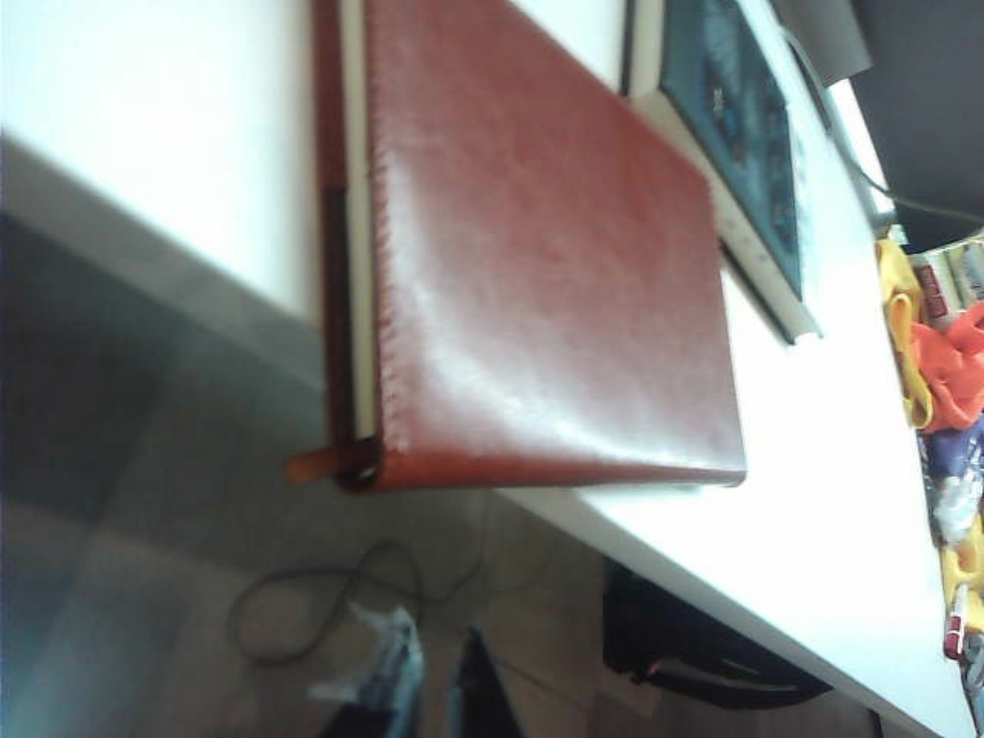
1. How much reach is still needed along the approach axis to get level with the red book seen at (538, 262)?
12.6 centimeters from the fingertips.
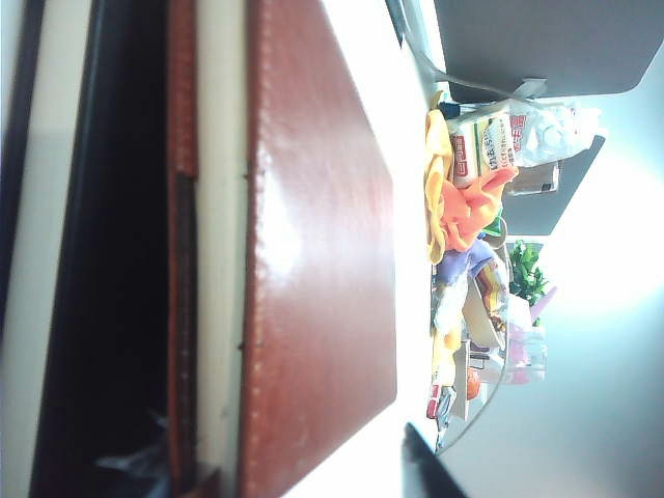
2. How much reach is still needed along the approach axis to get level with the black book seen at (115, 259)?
2.6 centimeters from the fingertips.
